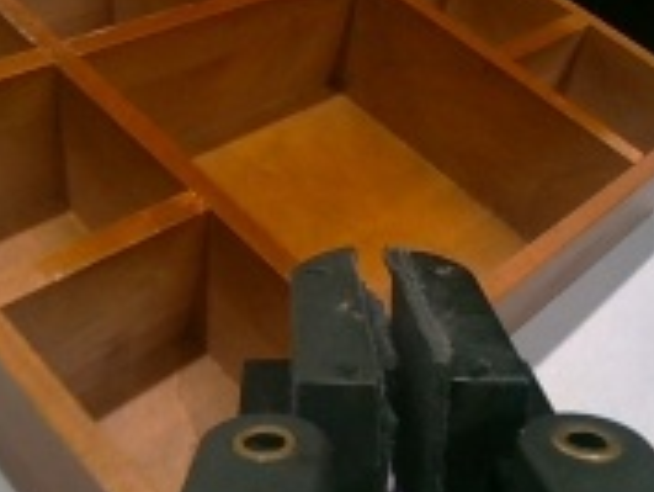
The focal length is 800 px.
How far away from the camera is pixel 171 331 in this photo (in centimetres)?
21.0

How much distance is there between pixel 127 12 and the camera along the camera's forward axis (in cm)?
29.5

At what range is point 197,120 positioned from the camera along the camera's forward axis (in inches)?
10.89

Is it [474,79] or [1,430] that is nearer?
[1,430]

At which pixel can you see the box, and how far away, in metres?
[60,142], 0.232 metres

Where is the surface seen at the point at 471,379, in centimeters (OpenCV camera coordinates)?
(1.4, 1.3, 7.8)

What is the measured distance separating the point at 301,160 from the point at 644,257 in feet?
0.442

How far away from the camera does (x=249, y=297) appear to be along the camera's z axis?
19.6cm

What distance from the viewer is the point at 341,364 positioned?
0.082 m

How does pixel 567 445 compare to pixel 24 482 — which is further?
pixel 24 482

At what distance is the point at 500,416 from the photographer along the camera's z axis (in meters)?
0.079

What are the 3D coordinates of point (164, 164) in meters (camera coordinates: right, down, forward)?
(-0.040, -0.020, 0.199)

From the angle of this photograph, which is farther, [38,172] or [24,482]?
[38,172]

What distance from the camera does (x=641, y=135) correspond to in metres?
0.314

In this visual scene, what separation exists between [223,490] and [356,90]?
269 mm

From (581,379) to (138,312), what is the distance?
144mm

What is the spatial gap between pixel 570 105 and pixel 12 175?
0.175 metres

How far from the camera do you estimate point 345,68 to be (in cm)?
32.1
